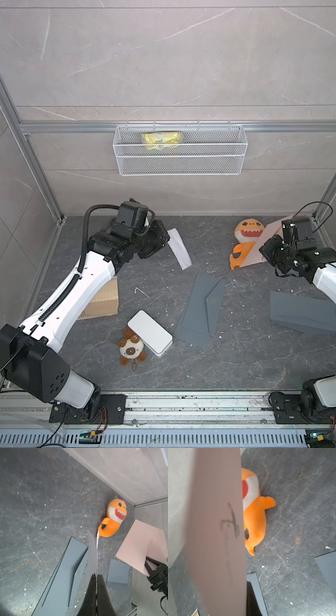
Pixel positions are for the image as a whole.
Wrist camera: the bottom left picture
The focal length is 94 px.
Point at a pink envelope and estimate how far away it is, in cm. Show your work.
Pixel: (137, 544)
Endpoints: (134, 568), (157, 528)
Apparent size = sqrt((157 - 134)**2 + (568 - 528)**2) = 46 px
Actual size ~ 17.6 cm
Depth = focal length * actual size / apparent size = 94 * 17.6 / 46 = 36.0 cm
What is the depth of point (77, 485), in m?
0.399
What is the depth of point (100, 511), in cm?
48.8
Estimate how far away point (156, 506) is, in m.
0.729
